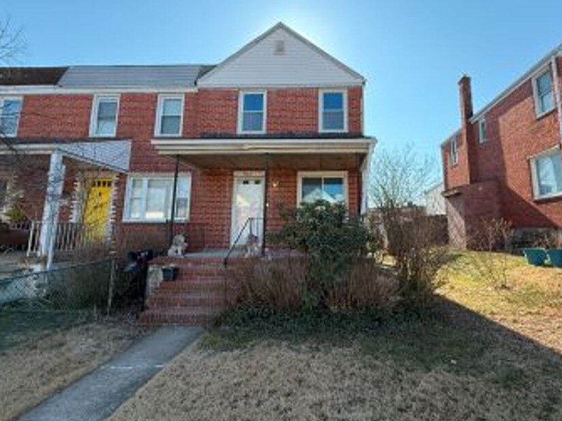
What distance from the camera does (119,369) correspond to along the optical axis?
5.81m

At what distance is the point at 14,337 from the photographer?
7.46 m

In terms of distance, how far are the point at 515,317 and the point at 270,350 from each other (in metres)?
4.79

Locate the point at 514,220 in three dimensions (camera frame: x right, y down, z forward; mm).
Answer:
(10165, 407, 14799)

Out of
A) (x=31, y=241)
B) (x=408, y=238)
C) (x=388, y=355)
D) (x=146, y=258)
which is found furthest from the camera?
(x=31, y=241)

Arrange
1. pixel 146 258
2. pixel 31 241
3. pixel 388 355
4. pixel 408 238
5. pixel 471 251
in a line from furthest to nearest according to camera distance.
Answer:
1. pixel 471 251
2. pixel 31 241
3. pixel 146 258
4. pixel 408 238
5. pixel 388 355

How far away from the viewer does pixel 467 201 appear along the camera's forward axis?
1651 centimetres

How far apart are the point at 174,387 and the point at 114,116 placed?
12843 millimetres

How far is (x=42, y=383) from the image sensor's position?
5338 mm

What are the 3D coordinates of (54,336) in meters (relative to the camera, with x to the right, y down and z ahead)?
(-4.15, 2.30, 7.41)

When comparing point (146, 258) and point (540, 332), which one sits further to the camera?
point (146, 258)

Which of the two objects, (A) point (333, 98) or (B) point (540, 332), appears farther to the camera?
(A) point (333, 98)

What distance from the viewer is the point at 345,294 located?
6.85m

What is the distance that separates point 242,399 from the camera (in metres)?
4.35

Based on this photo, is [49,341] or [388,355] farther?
[49,341]

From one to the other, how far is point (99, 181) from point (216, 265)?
8109 millimetres

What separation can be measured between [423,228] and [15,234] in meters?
13.7

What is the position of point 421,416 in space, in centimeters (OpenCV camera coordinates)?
(147, 211, 375)

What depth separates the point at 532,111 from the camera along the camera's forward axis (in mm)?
13664

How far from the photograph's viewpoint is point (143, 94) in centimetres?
1472

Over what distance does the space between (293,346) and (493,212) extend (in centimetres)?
1334

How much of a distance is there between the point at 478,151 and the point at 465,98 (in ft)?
10.4

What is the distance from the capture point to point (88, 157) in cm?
1187
